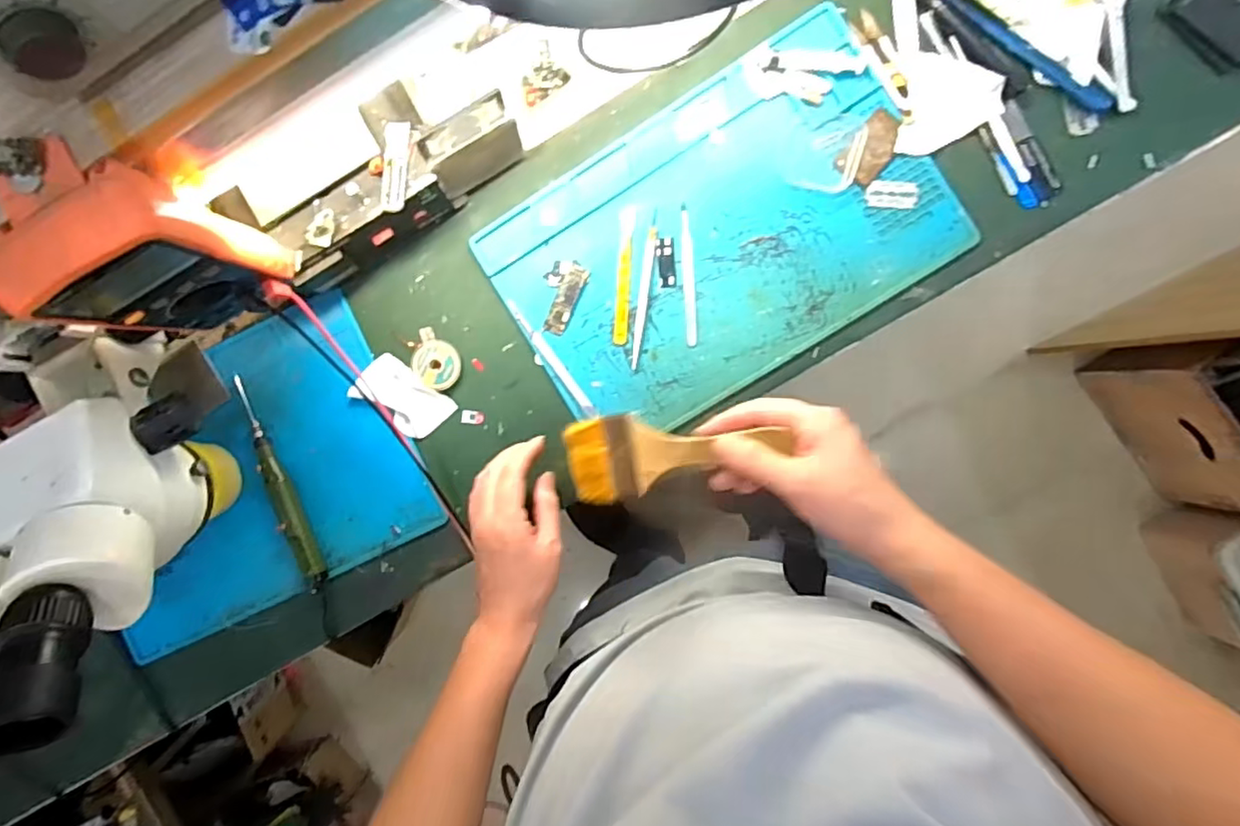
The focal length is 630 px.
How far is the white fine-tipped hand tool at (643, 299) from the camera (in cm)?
57.0
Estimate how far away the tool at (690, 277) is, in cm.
57.2
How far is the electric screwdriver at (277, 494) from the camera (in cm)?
60.2
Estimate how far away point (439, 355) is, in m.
0.586
